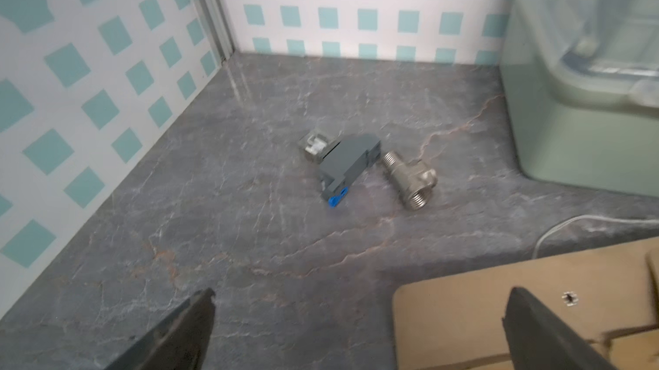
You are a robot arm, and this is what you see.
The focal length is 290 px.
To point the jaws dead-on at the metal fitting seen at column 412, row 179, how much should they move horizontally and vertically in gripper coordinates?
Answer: right: 4.5 centimeters and down: 4.9 centimeters
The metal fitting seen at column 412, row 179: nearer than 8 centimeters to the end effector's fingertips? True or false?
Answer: false
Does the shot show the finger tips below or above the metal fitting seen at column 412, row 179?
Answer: below
